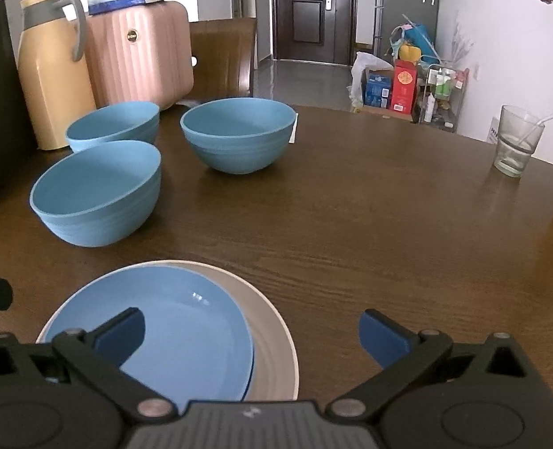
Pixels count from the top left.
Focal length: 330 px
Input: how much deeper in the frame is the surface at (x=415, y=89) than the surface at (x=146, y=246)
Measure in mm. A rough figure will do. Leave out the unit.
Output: 1351
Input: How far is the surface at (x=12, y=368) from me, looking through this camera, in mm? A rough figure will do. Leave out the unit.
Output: 61
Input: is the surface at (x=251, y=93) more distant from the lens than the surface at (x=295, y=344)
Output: Yes.
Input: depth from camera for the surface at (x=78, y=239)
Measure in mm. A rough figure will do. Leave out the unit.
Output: 273
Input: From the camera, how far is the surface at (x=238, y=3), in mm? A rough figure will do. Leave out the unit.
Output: 3190
